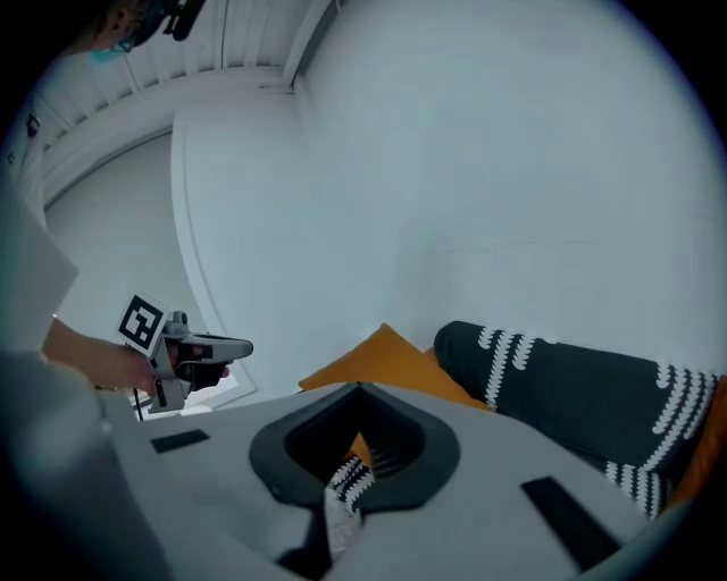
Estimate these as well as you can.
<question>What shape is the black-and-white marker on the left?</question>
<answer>The marker is square.</answer>
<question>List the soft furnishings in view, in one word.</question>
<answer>Cushions</answer>
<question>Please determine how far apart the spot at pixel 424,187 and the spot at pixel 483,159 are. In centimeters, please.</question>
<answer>24.3 centimetres</answer>
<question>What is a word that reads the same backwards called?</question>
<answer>It is called a palindrome.</answer>
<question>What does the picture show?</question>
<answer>A wide-angle view from a gripper shows dark and orange cushions against a pale wall, with a hand holding another gripper device on the left.</answer>
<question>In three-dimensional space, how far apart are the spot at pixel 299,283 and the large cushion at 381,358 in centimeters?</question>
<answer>83.4 centimetres</answer>
